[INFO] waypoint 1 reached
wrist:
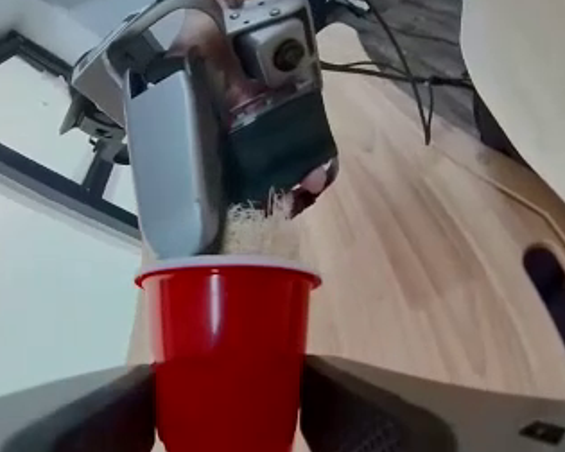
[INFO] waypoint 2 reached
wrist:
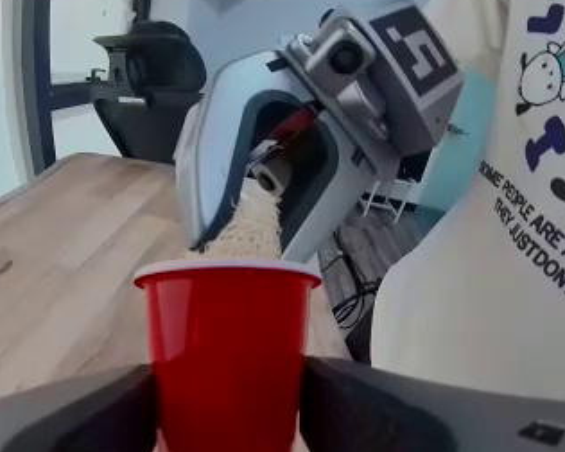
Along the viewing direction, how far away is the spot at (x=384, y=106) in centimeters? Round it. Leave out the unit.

15

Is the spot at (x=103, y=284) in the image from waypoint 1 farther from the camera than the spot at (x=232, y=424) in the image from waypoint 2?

Yes.

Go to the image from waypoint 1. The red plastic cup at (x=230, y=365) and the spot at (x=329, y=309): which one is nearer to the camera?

red plastic cup at (x=230, y=365)

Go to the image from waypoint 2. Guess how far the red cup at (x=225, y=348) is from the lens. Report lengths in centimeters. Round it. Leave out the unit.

7

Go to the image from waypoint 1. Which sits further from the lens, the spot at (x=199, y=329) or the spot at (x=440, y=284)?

spot at (x=440, y=284)

